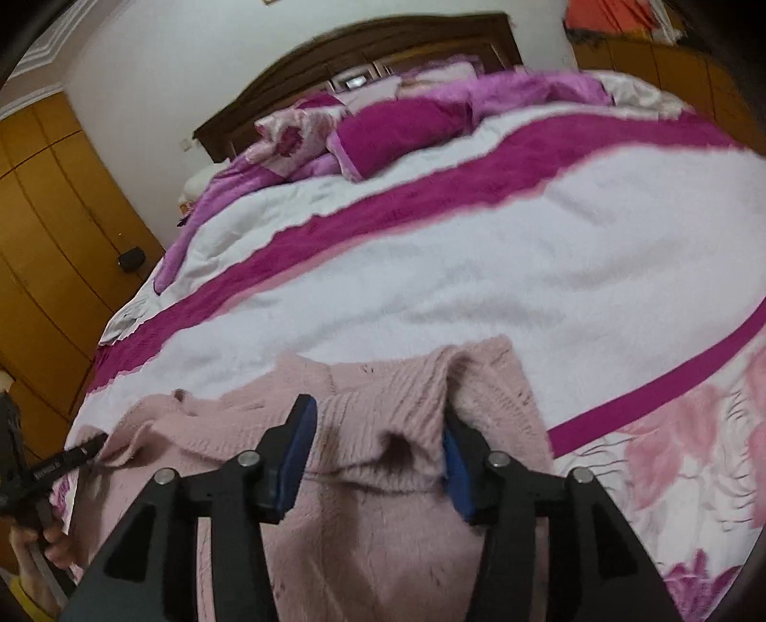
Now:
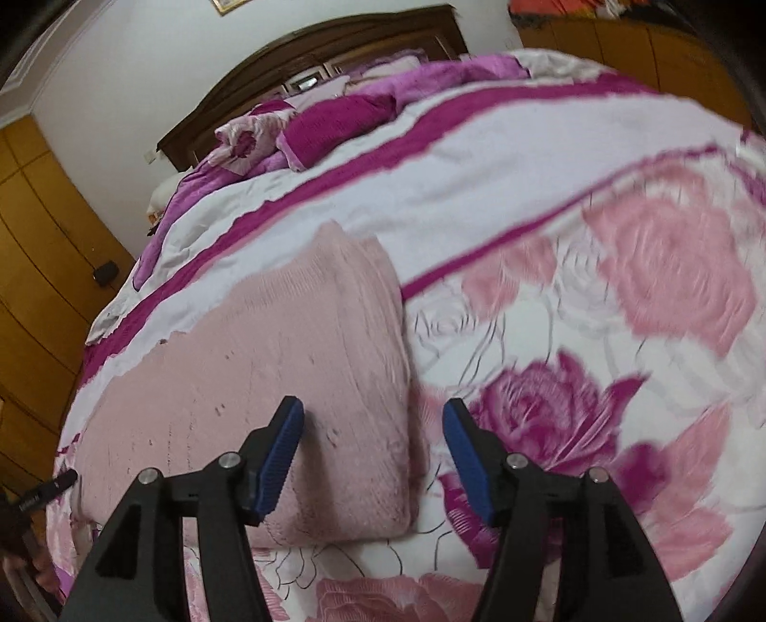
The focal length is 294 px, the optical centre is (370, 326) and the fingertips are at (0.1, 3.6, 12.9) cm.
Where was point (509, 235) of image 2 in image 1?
[680, 377]
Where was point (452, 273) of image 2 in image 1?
[615, 429]
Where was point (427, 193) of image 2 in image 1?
[568, 269]
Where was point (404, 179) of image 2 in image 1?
[520, 230]
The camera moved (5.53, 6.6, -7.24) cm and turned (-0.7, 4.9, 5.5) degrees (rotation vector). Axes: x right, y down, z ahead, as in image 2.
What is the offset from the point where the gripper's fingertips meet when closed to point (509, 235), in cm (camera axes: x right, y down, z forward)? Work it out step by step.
In image 1: (680, 377)
Lens distortion: too large to triangulate
Estimated depth: about 16.2 cm
Right of the camera: about 8.7 cm
Down from the camera: about -5.7 cm
Offset = (right, down, depth) - fingertips = (8.7, -5.7, 16.2) - (0.1, 3.6, 12.9) = (8.6, -9.3, 3.3) cm
Would the fingertips close on that exact spot? no
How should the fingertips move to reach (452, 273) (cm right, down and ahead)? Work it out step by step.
In image 1: (615, 429)
Lens distortion: too large to triangulate
Estimated depth: about 17.3 cm
Right of the camera: about 5.0 cm
Down from the camera: about -3.3 cm
Offset = (right, down, depth) - fingertips = (5.0, -3.3, 17.3) - (0.1, 3.6, 12.9) = (4.9, -6.9, 4.4) cm
Would the fingertips close on that exact spot? no
